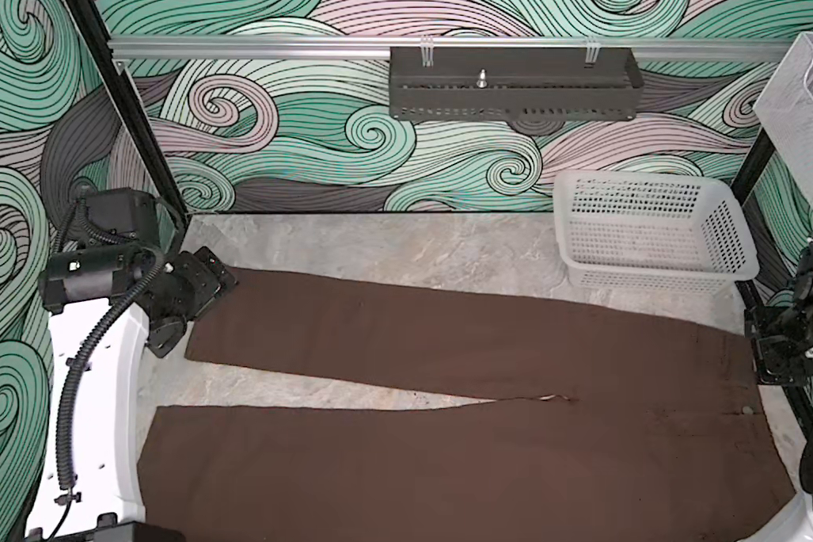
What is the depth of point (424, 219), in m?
1.253
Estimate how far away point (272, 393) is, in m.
0.973
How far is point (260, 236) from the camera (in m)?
1.220
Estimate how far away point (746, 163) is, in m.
1.186
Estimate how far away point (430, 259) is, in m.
1.174
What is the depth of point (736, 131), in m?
1.145
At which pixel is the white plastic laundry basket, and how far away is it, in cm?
(616, 233), 121.6 cm
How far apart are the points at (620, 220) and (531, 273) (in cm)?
24.8
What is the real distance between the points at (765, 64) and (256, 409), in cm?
107.2
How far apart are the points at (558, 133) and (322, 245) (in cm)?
53.4
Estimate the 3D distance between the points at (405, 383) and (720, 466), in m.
0.514
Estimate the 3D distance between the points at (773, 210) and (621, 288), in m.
0.348
